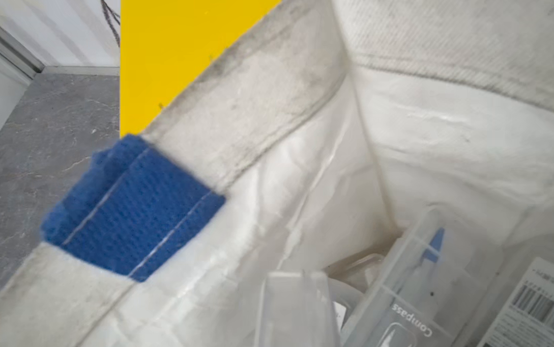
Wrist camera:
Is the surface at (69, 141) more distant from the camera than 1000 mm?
No.
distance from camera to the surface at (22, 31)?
Around 629 mm.
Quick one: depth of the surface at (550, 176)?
About 106 mm from the camera.
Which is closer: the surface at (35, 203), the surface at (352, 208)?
The surface at (352, 208), it seems.
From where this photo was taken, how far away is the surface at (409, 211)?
Looks like 177 mm.
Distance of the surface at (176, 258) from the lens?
Close to 118 mm.
